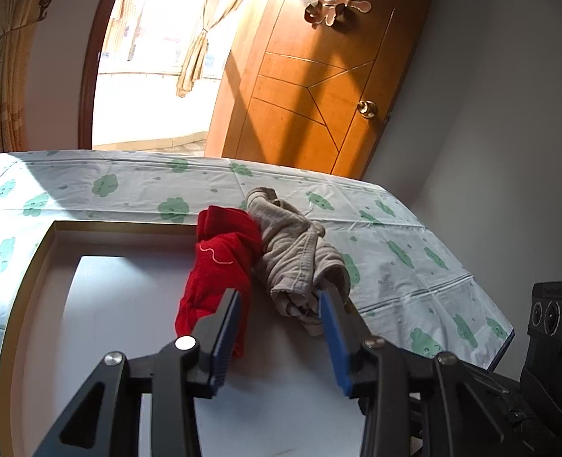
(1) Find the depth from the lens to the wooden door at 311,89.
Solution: Roughly 83.2 cm.
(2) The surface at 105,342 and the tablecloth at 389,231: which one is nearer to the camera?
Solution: It's the surface at 105,342.
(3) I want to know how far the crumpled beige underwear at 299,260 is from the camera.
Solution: That's 18.5 cm.
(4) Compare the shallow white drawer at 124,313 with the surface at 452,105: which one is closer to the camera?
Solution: The shallow white drawer at 124,313 is nearer.
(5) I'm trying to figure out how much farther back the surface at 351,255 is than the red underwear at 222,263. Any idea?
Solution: It's 15.8 cm farther away.
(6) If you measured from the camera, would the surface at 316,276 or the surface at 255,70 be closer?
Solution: The surface at 316,276, by the look of it.
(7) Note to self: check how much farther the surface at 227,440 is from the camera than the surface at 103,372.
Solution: The surface at 227,440 is 5.3 cm farther back.
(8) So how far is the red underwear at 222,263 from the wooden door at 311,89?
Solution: They're about 87.3 cm apart.
